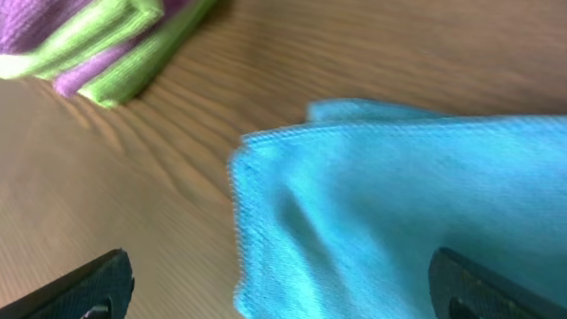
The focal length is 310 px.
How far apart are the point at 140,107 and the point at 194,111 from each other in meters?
0.064

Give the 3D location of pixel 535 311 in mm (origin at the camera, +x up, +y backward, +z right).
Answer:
(-30, -61, 49)

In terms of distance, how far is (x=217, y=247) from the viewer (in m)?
0.193

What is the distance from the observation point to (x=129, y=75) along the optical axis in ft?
0.799

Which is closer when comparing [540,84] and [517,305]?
[517,305]

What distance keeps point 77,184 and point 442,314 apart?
0.300m

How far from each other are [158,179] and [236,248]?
8.8 centimetres

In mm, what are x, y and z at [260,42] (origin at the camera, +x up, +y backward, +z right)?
(83, -218, -16)

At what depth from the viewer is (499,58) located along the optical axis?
148 mm

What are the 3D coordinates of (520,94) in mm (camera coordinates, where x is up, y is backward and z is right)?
(29, -141, 107)

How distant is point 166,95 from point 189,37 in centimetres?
5.2

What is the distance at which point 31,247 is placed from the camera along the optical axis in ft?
0.927

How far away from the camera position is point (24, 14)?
19.5cm

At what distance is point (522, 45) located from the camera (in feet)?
0.478

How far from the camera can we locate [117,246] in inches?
9.15

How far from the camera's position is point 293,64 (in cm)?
20.0

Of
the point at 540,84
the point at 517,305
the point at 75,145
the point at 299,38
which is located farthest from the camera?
the point at 75,145

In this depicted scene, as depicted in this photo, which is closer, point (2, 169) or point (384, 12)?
point (384, 12)

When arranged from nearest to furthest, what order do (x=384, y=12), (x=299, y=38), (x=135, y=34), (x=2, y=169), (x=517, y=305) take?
(x=517, y=305) → (x=384, y=12) → (x=299, y=38) → (x=135, y=34) → (x=2, y=169)

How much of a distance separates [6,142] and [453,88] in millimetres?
463

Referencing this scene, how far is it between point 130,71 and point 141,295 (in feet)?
0.557

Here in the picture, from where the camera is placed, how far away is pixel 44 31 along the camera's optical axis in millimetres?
211
